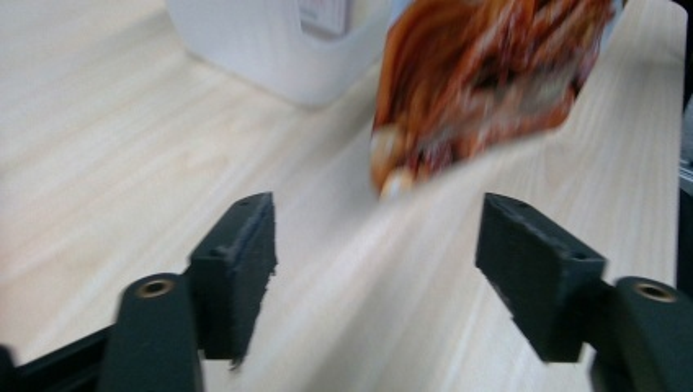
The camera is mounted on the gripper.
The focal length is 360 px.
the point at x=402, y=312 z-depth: 6.3 inches
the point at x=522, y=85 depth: 7.0 inches
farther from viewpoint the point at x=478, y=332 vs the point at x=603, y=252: the point at x=603, y=252
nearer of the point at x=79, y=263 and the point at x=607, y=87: the point at x=79, y=263
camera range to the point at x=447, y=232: 7.3 inches
